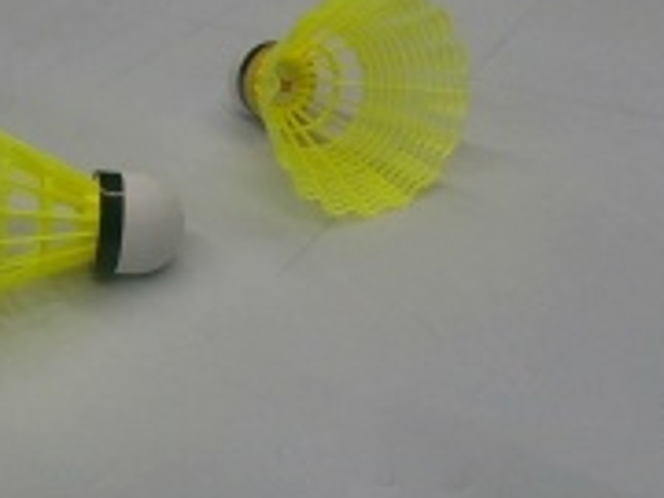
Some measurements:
The depth of the spot at pixel (569,9) exceeds that of the spot at pixel (573,415) by 0.181 meters.
The depth of the spot at pixel (241,367) is 0.187 meters.
The spot at pixel (300,392) has a depth from the camera of 0.181 meters.
The camera is separated from the spot at pixel (97,455) by 0.164 meters.
The depth of the spot at pixel (474,201) is 0.244 meters.
The real-world distance between the spot at pixel (241,367) and the spot at pixel (35,215) is approximately 0.062 meters.
The spot at pixel (35,215) lies at roughly 0.188 meters from the camera.
